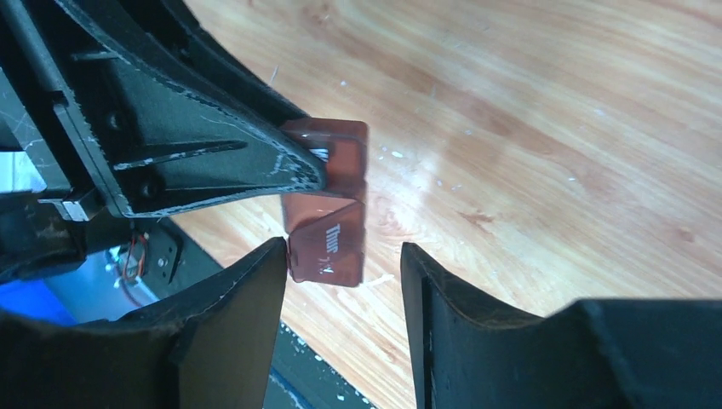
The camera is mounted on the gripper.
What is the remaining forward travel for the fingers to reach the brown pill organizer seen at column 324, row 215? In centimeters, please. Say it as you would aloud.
Two centimetres
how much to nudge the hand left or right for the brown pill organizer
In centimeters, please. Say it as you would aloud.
Left one centimetre
